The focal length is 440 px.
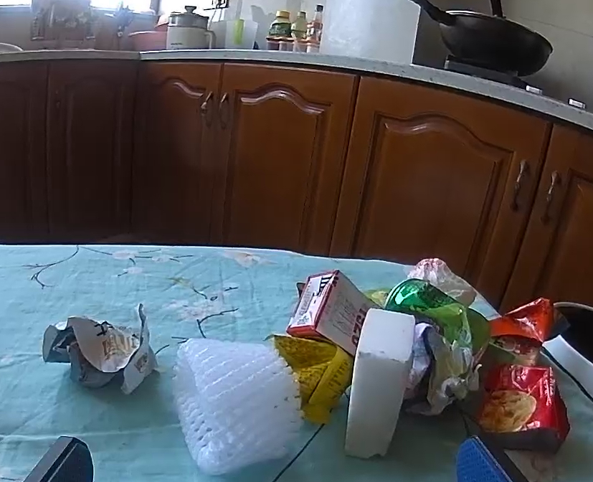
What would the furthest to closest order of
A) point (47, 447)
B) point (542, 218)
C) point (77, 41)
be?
point (77, 41)
point (542, 218)
point (47, 447)

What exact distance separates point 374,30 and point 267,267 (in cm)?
101.3

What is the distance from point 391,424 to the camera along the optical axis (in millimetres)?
257

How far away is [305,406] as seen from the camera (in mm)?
288

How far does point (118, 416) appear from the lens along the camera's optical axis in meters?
0.272

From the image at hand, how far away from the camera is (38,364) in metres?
0.305

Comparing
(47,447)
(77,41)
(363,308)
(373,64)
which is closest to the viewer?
(47,447)

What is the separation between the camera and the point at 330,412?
0.298 m

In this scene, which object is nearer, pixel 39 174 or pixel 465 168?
pixel 465 168

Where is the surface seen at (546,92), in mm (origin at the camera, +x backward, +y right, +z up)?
(-1230, 781, 493)

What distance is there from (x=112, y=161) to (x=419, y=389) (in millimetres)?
1427

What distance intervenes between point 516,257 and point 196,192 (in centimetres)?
91.9

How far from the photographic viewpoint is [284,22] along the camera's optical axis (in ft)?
5.494

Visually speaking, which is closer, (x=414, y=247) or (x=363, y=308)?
(x=363, y=308)

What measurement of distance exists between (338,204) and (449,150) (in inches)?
11.88

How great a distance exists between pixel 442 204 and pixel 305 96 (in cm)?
42.8

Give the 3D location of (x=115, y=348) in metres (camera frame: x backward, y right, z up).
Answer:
(-0.283, -0.122, -0.070)

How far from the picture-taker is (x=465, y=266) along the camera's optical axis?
0.903 m

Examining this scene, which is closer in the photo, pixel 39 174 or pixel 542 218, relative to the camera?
pixel 542 218

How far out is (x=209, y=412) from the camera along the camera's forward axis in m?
0.228

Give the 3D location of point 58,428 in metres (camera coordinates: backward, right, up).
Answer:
(-0.250, -0.156, -0.118)

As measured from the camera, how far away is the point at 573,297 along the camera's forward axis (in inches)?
30.42

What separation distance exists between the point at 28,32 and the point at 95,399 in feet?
5.847
